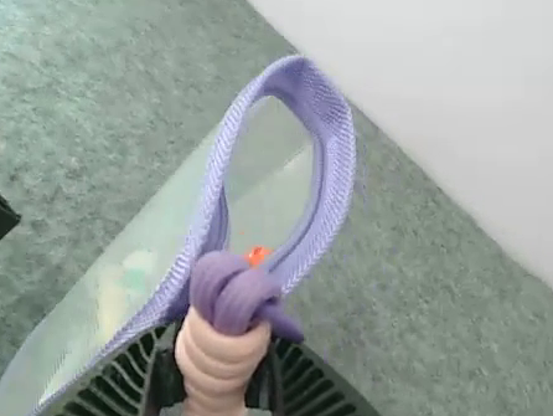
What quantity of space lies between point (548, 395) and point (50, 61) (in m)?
0.472

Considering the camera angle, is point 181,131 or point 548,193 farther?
point 548,193

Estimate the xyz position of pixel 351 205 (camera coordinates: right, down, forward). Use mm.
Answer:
(64, -2, 480)

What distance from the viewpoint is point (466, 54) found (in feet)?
1.596

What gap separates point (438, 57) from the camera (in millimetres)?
501

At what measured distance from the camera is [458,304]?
469 millimetres

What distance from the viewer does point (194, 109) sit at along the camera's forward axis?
18.10 inches

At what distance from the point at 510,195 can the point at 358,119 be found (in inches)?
6.08

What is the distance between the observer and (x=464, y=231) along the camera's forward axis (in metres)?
0.526

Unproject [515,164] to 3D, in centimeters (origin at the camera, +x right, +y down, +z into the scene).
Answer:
(21.0, -3.8, 50.4)

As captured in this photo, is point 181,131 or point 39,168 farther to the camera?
point 181,131

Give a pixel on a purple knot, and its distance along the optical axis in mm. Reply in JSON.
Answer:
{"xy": [233, 291], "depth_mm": 106}

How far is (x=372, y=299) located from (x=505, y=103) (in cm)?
20.6

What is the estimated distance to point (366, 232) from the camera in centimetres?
46.9

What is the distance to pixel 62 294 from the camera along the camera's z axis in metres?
0.328

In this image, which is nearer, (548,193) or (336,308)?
(336,308)

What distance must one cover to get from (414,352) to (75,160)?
0.931 ft

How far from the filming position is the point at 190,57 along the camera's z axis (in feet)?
1.617
